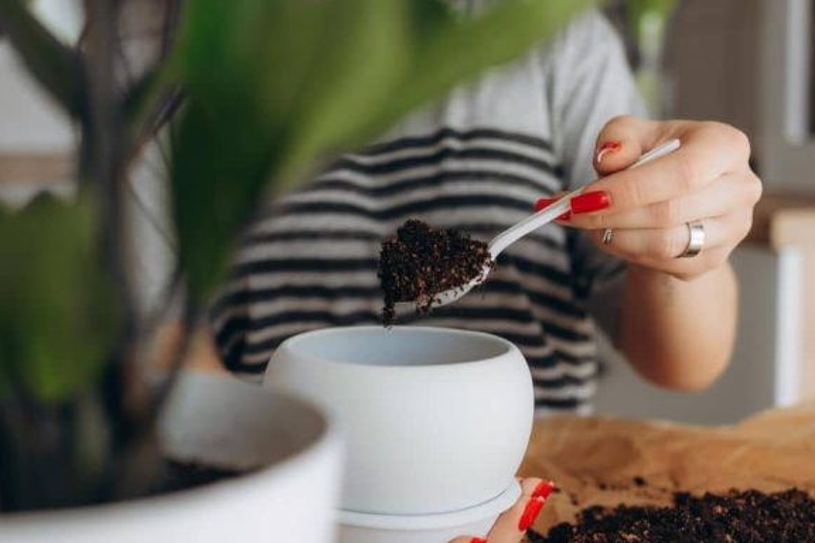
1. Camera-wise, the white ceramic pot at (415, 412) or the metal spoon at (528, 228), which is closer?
The white ceramic pot.
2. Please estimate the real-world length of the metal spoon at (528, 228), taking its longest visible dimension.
18.3 cm.
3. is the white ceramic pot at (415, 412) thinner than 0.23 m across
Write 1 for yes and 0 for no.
1
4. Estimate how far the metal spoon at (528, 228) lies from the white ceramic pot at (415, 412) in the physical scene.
19.6 cm.
